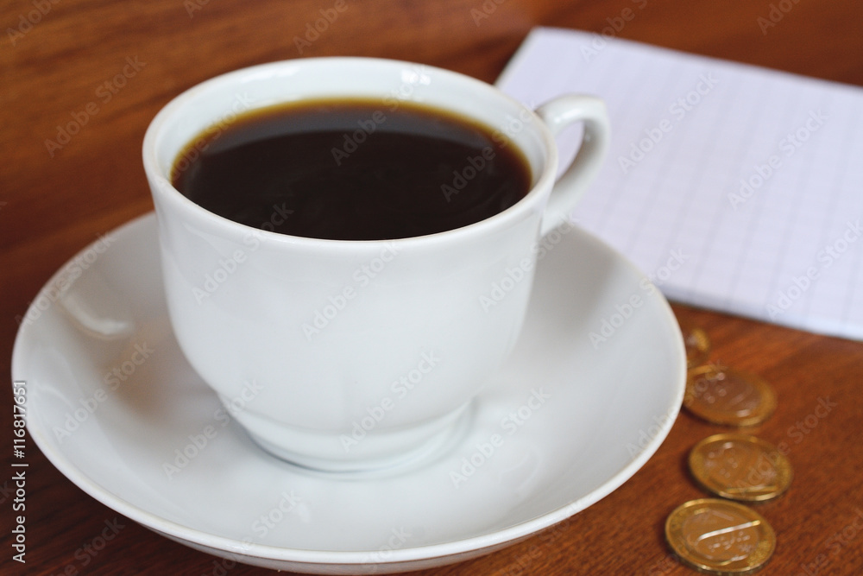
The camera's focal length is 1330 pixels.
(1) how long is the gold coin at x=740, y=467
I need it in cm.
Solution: 2.4 cm
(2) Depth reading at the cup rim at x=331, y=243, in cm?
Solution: 25.3 cm
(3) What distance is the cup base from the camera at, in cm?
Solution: 29.2 cm
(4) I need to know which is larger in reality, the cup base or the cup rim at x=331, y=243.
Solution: The cup rim
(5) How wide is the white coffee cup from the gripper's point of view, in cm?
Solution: 8.7 cm
